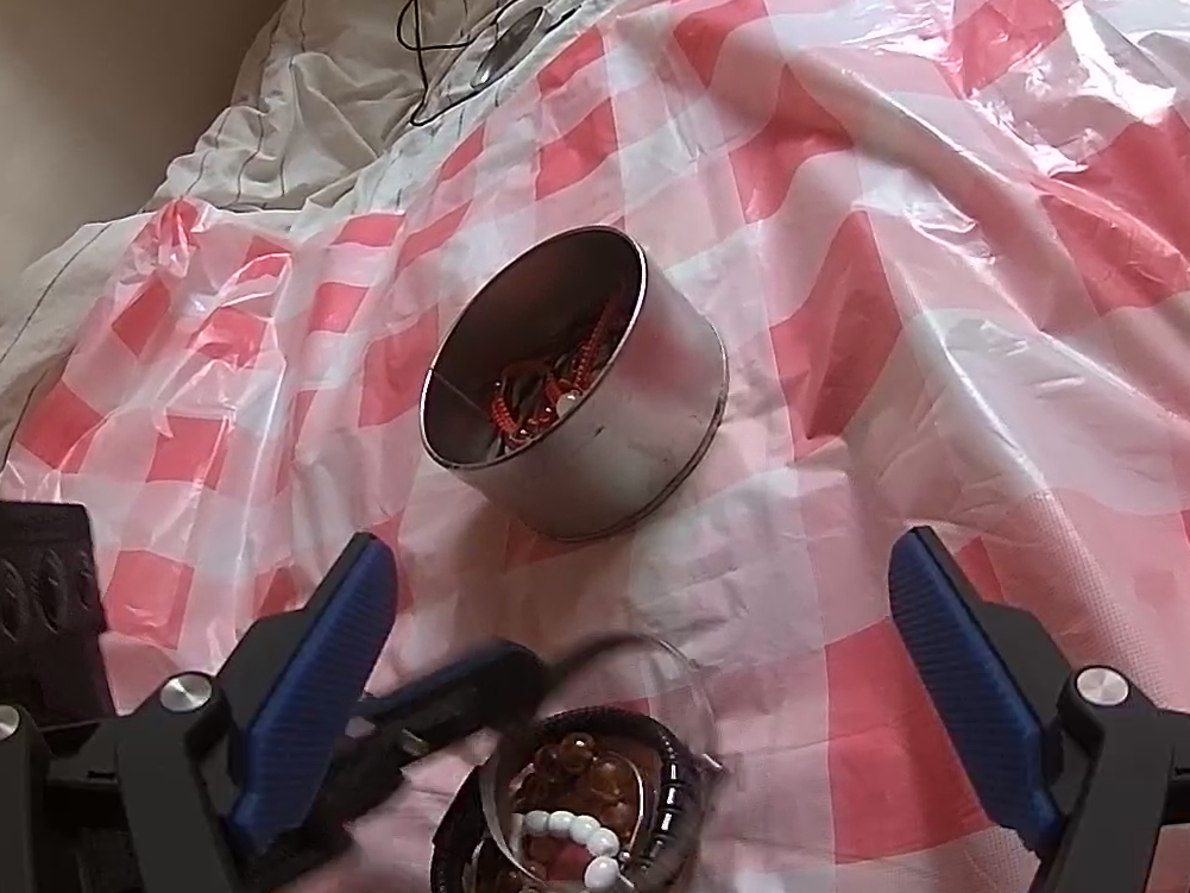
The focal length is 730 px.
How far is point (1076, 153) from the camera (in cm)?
17.9
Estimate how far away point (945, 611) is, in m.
0.090
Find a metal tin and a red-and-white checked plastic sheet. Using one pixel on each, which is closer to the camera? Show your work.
Metal tin: pixel (642, 427), depth ≈ 21.4 cm
Red-and-white checked plastic sheet: pixel (1112, 175), depth ≈ 16.8 cm
Comparison: 16.8 < 21.4
Closer to the camera: red-and-white checked plastic sheet
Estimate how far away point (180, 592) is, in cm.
35.1
